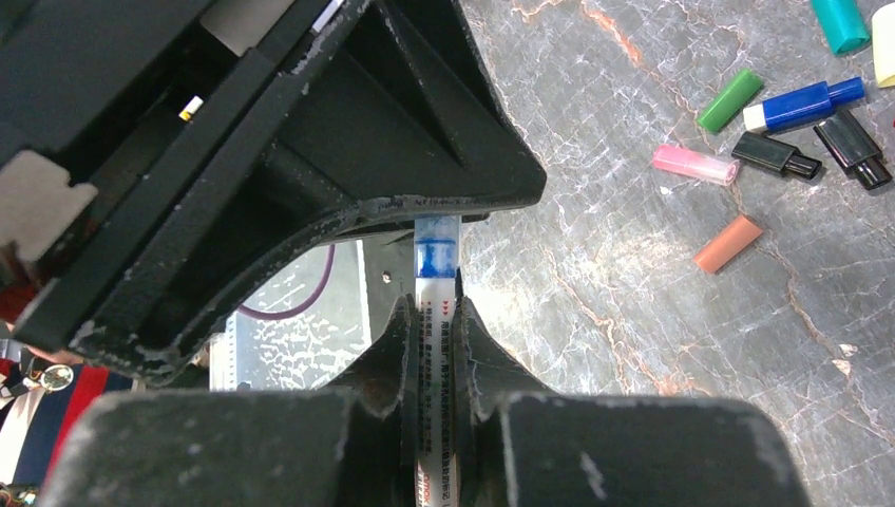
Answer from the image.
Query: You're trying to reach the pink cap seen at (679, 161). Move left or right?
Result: Right.
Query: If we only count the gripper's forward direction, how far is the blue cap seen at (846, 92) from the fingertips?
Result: The blue cap seen at (846, 92) is 91 mm ahead.
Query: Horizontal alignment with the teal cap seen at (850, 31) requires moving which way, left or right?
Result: Right!
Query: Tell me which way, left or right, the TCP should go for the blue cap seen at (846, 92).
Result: Right, I think.
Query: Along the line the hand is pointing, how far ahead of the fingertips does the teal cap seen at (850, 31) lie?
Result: 112 mm from the fingertips.
